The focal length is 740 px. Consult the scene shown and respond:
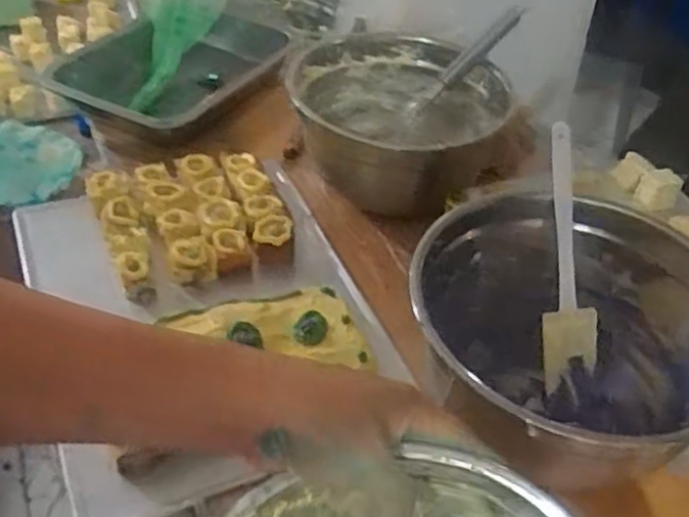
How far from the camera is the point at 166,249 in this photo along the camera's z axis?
26.74 inches

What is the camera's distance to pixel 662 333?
0.569 meters

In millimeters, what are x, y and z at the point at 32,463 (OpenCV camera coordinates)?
(-540, 357, 1357)

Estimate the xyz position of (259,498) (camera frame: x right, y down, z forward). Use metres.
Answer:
(-0.039, 0.111, 0.350)

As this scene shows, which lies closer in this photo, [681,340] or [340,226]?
[681,340]

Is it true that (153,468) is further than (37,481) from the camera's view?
No

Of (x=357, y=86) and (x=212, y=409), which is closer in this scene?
(x=212, y=409)

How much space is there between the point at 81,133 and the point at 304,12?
0.393 m

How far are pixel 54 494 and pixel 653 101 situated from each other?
67.33 inches

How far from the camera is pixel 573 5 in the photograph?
121.6 centimetres

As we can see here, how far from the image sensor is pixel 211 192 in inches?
28.18

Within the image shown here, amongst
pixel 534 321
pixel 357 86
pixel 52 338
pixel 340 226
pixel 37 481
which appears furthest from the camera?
pixel 37 481

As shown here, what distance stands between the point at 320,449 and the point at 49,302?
137 mm

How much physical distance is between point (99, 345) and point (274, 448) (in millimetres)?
89

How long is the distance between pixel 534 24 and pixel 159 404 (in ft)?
3.684

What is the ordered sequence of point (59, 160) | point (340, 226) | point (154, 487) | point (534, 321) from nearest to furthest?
point (154, 487) < point (534, 321) < point (340, 226) < point (59, 160)

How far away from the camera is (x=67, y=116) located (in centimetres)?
110.3

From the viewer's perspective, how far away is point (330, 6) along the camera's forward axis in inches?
46.50

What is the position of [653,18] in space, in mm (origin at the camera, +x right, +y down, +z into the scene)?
(775, -602, 1791)

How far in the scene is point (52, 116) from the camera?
1101 millimetres

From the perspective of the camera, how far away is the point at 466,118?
30.88 inches

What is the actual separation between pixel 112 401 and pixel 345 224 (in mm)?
417

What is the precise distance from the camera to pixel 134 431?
336mm
